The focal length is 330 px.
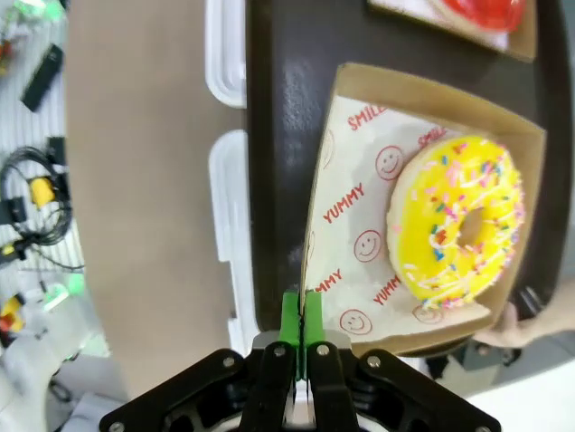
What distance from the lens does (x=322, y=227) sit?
148 mm

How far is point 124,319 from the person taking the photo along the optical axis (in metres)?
0.513

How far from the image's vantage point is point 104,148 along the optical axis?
439 mm

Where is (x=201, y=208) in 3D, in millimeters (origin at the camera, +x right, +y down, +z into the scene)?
(-125, -11, 463)

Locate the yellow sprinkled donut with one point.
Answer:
(457, 229)

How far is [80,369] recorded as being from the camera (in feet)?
5.306

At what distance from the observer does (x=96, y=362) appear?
5.265 feet

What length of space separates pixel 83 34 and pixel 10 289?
0.702m

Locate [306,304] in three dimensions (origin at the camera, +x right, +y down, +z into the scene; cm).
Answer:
(0.8, 3.7, 13.4)

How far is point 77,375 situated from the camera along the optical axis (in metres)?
1.624

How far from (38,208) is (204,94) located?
510mm

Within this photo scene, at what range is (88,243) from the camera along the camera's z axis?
477 millimetres

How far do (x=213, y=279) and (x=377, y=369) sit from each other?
16.77 inches

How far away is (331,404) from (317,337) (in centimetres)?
3.8

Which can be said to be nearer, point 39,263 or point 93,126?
point 93,126

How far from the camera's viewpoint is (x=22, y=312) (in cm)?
63.1

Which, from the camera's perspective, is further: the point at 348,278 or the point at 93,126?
the point at 93,126

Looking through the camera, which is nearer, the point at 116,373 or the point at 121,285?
the point at 121,285
